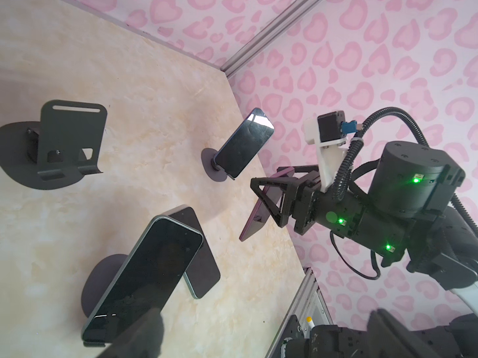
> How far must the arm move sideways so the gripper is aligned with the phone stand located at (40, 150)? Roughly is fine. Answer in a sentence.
The left/right displacement of the phone stand located at (40, 150) relative to the tool tip is 0.22 m left.
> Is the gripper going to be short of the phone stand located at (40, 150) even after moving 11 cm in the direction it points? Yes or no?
Yes.
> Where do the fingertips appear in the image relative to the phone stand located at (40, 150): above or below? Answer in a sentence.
In the image, the fingertips are below the phone stand located at (40, 150).
